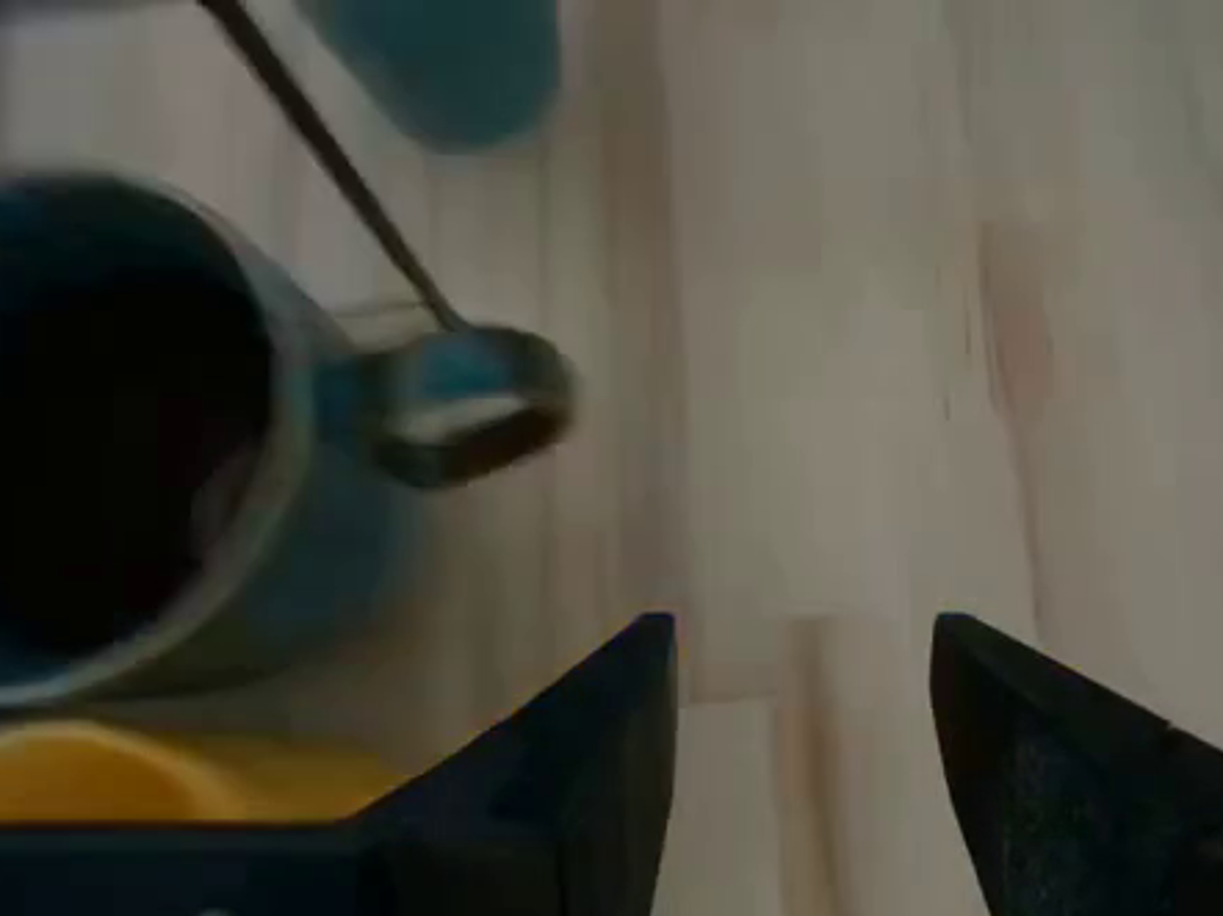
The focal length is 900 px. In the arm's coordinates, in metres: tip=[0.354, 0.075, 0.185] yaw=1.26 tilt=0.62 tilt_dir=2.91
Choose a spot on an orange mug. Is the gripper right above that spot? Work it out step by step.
Orange mug: pixel (70, 784)
Spot straight below the gripper: (809, 720)
Error right in the image ≈ -0.139 m
Error up in the image ≈ -0.016 m
Image right, in the arm's axes = (cos(yaw), sin(yaw)) = (cos(1.26), sin(1.26)) = (0.306, 0.952)
Image up, in the arm's axes = (-sin(yaw), cos(yaw)) = (-0.952, 0.306)
Move = error right * image right + error up * image up = -0.139 * (0.306, 0.952) + (-0.016) * (-0.952, 0.306) = (-0.027, -0.137) m
Target = tip + move = (0.354, 0.075) + (-0.027, -0.137) = (0.327, -0.062) m
Length of the move = sqrt((-0.027)^2 + (-0.137)^2) = 0.140 m
Lined up (within 0.02 m)? 0.140 >= 0.02, so no
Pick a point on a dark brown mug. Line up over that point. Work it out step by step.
Dark brown mug: pixel (56, 430)
Spot straight below the gripper: (809, 720)
Error right in the image ≈ -0.166 m
Error up in the image ≈ 0.059 m
Image right, in the arm's axes = (cos(yaw), sin(yaw)) = (cos(1.26), sin(1.26)) = (0.306, 0.952)
Image up, in the arm's axes = (-sin(yaw), cos(yaw)) = (-0.952, 0.306)
Move = error right * image right + error up * image up = -0.166 * (0.306, 0.952) + 0.059 * (-0.952, 0.306) = (-0.107, -0.140) m
Target = tip + move = (0.354, 0.075) + (-0.107, -0.140) = (0.247, -0.065) m
Length of the move = sqrt((-0.107)^2 + (-0.140)^2) = 0.176 m
Already lined up (within 0.02 m)? 0.176 >= 0.02, so no
